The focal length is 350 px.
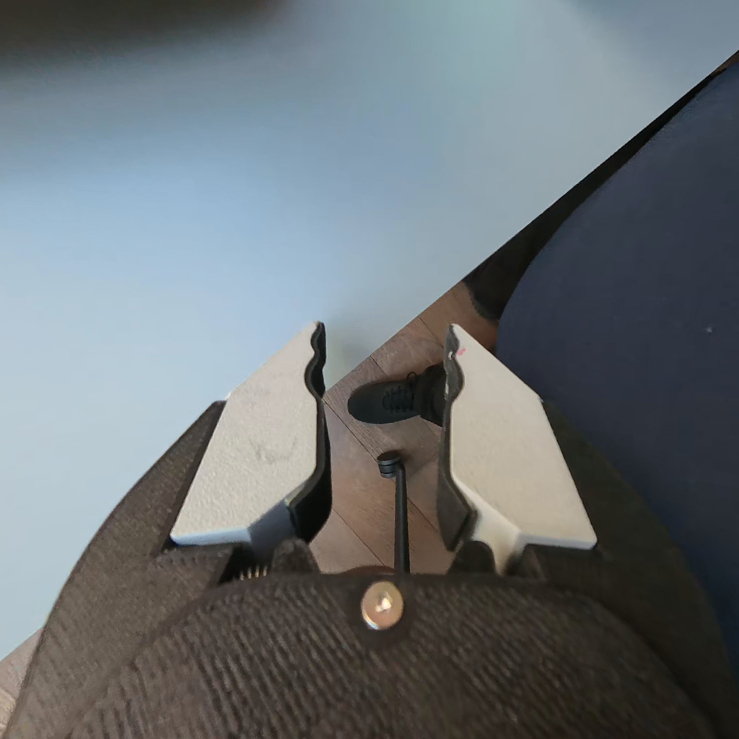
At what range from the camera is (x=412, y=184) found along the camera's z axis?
164 millimetres

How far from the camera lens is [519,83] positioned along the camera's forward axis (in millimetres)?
165

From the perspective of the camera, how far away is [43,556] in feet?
0.525

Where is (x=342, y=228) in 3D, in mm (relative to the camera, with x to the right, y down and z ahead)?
(-12, -66, 163)

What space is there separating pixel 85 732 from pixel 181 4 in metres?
0.229

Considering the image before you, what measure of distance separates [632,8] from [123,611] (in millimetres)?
300

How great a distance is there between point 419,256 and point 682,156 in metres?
0.117

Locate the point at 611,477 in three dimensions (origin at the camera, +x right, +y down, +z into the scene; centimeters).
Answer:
(5.0, 2.2, 7.1)

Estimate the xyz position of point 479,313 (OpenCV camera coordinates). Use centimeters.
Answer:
(30.2, -15.3, 93.3)

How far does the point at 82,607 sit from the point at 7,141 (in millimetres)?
189

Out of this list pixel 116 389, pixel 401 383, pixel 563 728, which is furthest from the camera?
pixel 401 383

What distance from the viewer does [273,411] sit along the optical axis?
9.1 cm

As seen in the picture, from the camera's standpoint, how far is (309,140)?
15.9 cm

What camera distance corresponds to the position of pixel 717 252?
0.109 metres

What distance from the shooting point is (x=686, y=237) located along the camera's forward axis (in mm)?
119

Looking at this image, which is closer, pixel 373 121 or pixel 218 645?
pixel 218 645

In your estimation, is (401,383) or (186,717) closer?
(186,717)

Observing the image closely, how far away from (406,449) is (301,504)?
35.85 inches

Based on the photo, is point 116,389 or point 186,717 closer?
point 186,717

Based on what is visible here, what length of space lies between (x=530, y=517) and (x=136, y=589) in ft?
0.219

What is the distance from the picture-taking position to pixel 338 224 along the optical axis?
0.162 metres

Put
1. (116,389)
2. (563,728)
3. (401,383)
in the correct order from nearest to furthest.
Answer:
(563,728), (116,389), (401,383)

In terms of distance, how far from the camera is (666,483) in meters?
0.102
